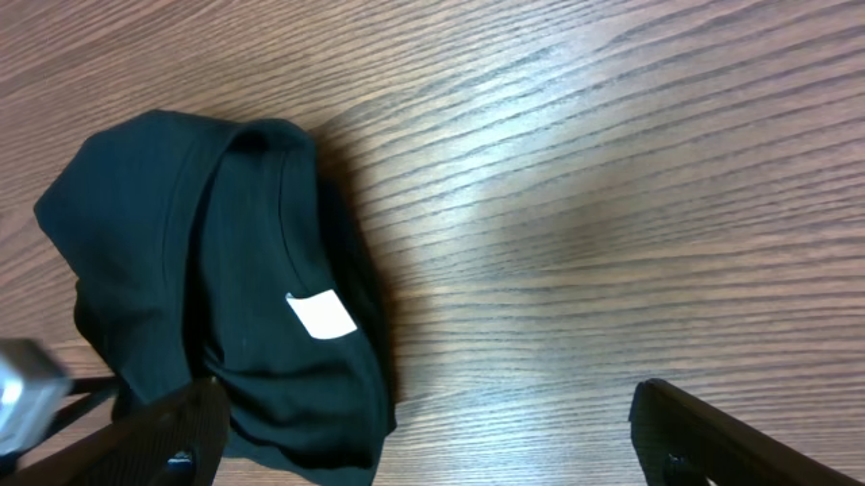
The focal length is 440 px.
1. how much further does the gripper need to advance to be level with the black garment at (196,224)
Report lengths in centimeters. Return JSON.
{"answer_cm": 14.2}
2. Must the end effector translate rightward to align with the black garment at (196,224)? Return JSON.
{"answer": false}
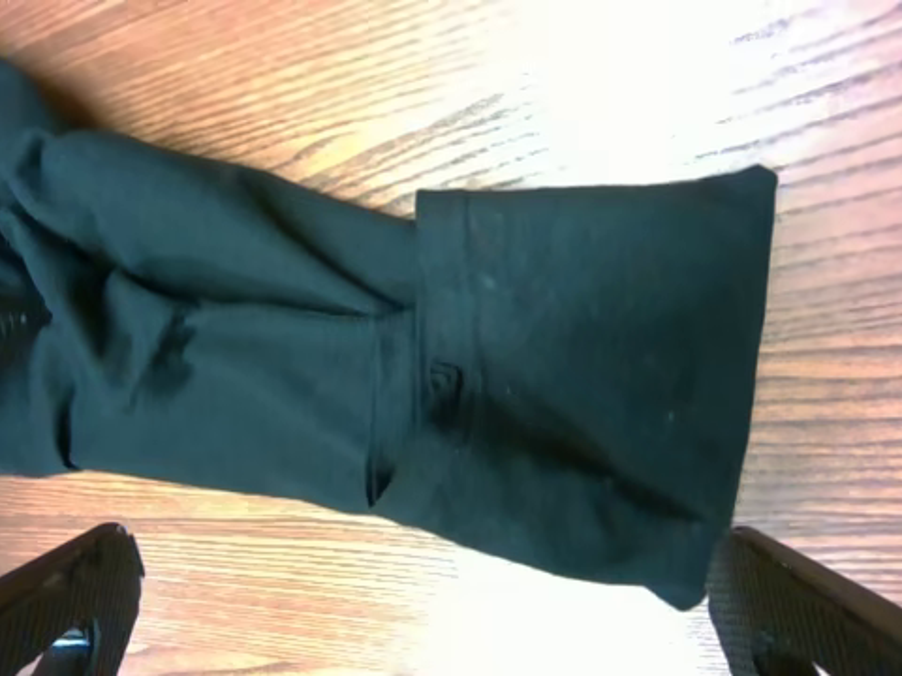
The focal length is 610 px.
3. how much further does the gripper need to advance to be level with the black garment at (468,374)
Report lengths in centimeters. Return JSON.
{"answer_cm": 17.1}
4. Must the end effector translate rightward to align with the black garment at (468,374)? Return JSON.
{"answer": true}
